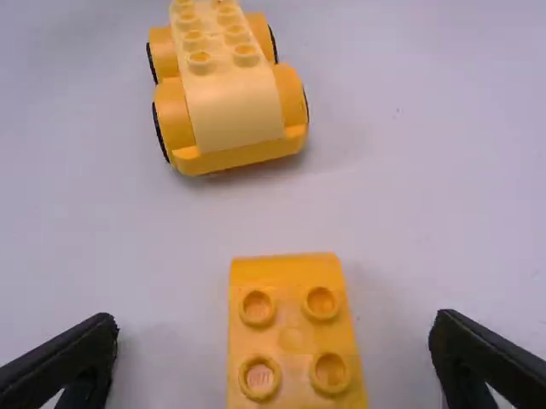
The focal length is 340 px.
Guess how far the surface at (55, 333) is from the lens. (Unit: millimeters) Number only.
105

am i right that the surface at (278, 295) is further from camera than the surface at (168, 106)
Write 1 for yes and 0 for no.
0

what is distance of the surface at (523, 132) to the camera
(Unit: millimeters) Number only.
157

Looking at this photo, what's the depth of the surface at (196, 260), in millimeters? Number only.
120

